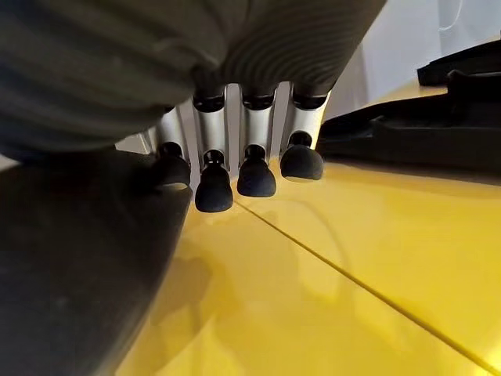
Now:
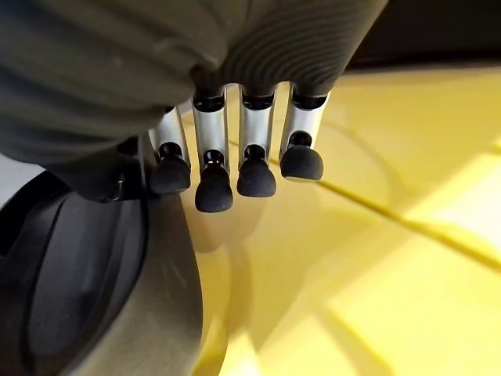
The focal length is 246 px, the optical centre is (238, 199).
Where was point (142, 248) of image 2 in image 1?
on the gripper
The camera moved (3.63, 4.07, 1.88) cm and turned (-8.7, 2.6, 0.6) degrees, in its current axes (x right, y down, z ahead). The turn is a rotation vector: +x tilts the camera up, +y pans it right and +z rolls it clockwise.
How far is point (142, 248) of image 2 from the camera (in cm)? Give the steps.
In image 1: it moves with the camera, so can't triangulate
Estimated depth: about 8.4 cm
